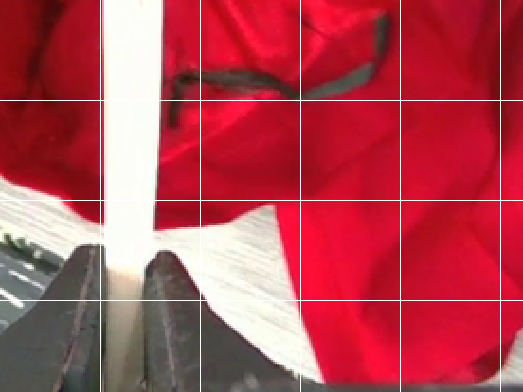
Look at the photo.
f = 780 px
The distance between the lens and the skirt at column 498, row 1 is 33.3 centimeters.
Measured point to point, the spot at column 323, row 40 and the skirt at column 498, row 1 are 7.2 centimeters apart.
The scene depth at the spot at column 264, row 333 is 40.5 centimeters.
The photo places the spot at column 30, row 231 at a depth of 46.7 centimeters.
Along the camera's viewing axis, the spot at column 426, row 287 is 35.3 centimeters out.
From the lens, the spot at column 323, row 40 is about 34.3 centimeters away.
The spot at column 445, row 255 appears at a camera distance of 35.2 centimeters.
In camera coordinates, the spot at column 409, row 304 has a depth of 35.4 centimeters.
